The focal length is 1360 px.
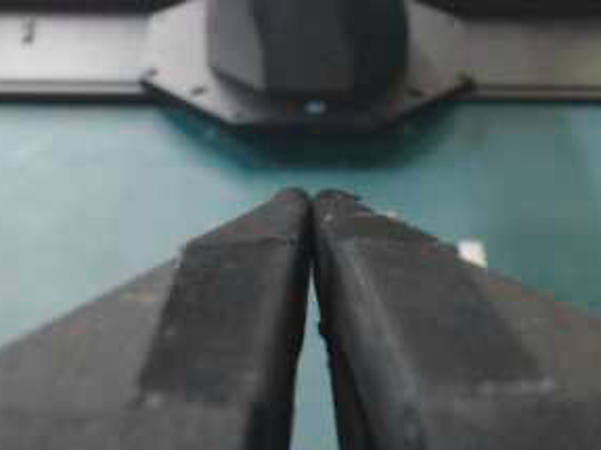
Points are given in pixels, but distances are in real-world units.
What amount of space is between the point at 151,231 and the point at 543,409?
62.5 centimetres

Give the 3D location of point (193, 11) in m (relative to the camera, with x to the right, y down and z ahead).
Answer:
(-0.070, -0.140, 0.890)

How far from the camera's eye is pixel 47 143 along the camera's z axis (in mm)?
791

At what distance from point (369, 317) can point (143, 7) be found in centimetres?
85.2

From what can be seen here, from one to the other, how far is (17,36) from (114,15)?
69mm

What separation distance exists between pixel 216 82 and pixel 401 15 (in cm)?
11.6

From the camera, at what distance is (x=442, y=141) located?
2.601 feet

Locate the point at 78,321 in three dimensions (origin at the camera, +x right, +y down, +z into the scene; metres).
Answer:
(-0.018, 0.008, 0.111)

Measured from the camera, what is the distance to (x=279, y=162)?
772mm

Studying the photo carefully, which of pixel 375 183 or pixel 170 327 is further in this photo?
pixel 375 183

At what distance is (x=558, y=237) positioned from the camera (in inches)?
27.90

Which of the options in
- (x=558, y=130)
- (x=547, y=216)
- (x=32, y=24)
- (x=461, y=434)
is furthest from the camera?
(x=32, y=24)

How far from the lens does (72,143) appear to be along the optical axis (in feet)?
2.594

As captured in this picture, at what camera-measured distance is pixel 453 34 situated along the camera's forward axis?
34.39 inches

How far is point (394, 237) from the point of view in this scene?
13.5 cm

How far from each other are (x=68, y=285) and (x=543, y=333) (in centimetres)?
57.9

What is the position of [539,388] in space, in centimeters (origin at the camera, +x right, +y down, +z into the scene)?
(1.7, 1.2, 9.6)

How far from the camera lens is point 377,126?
78.0 centimetres

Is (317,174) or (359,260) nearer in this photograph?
(359,260)

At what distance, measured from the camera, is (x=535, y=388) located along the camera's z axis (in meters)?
0.096

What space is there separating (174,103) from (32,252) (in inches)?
6.00

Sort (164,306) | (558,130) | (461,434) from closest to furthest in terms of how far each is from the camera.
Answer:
(461,434) < (164,306) < (558,130)

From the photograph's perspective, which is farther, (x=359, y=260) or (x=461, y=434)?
(x=359, y=260)
